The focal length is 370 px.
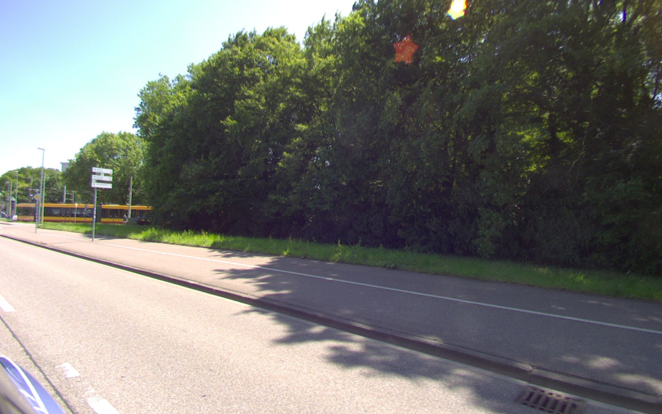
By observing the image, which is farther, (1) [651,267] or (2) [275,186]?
(2) [275,186]

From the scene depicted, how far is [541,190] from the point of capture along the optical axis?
1308 centimetres

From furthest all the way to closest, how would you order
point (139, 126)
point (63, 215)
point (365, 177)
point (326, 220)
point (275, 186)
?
point (63, 215) > point (139, 126) > point (275, 186) > point (326, 220) > point (365, 177)

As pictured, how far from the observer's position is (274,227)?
26.6 metres

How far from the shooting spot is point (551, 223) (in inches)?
490

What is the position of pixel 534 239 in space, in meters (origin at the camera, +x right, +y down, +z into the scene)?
(7.17, 1.12, 13.17)

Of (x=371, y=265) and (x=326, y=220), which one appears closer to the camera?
(x=371, y=265)

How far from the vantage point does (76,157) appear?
254ft

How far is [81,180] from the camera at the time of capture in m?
73.5

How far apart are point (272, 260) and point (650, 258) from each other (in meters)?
11.0

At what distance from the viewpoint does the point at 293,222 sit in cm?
2635

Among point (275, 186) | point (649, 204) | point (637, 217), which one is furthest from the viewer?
point (275, 186)

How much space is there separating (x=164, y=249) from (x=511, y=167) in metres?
15.3

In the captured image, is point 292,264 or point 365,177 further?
point 365,177

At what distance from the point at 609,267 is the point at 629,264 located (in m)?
0.83

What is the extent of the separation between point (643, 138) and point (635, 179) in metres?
1.72

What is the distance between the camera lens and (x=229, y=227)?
34095mm

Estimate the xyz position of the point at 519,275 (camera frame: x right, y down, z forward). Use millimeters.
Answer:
(4386, 1548, 8711)

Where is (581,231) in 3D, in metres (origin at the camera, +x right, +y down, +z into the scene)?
(7.89, 0.76, 11.85)

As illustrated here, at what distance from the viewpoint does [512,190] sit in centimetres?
1288

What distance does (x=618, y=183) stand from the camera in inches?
431

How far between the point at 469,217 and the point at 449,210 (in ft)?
5.41

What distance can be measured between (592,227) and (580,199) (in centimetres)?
95
